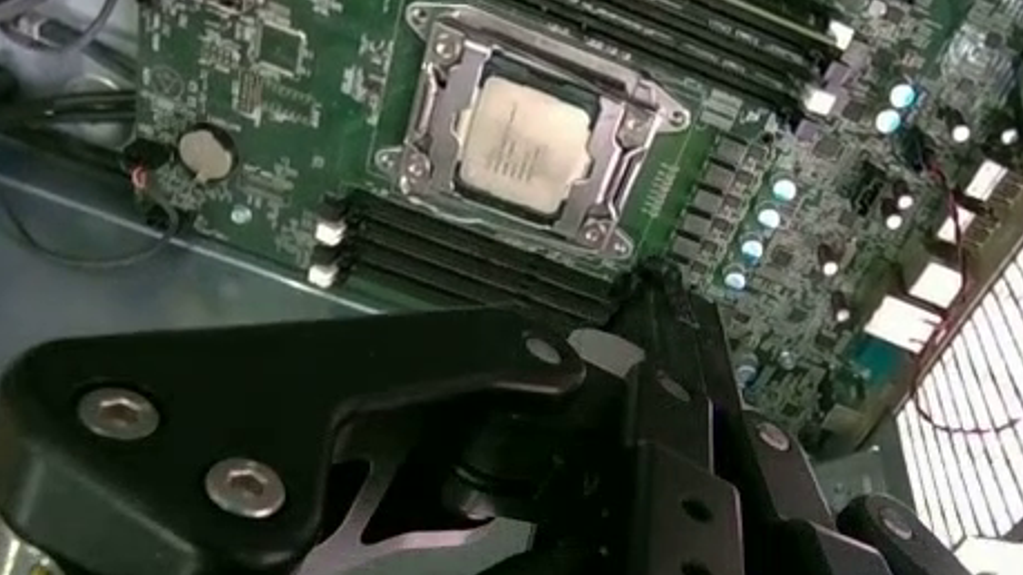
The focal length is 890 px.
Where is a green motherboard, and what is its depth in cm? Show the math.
Position in the image: (446, 81)
Opposite edges: (139, 148), (992, 148)
Size in pixels = 992 - 139 = 853 px
Actual size ~ 31.3 cm
Distance = focal length * actual size / size in pixels = 890 * 31.3 / 853 = 32.7 cm
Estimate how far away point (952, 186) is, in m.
0.31
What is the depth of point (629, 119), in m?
0.31
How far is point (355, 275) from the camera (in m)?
0.36
